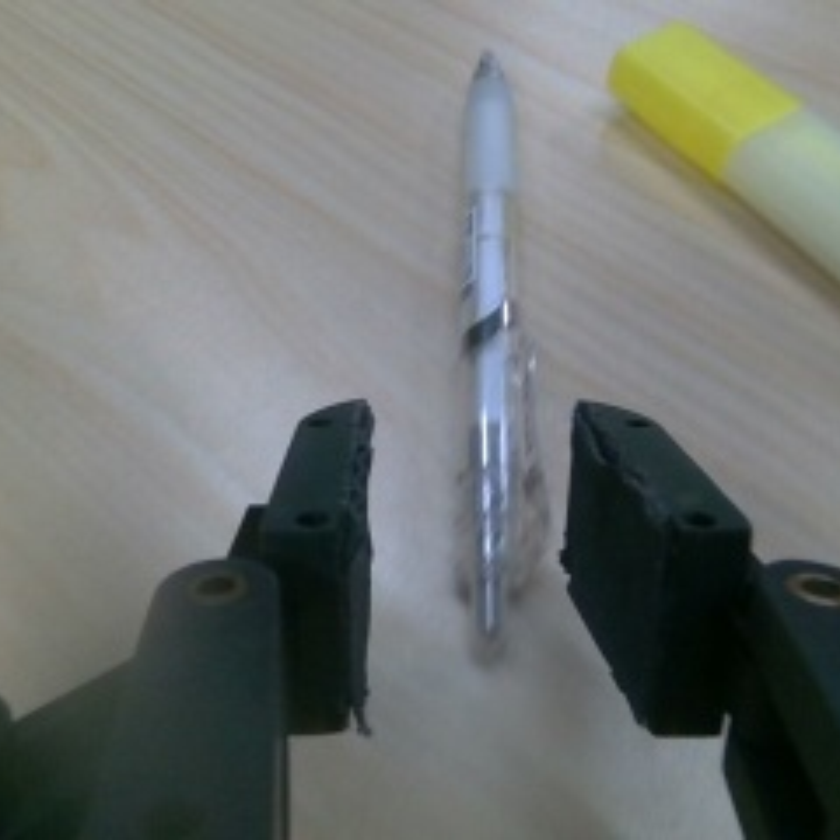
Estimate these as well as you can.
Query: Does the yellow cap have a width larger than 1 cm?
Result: yes
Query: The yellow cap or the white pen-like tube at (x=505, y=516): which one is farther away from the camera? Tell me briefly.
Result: The yellow cap is further away.
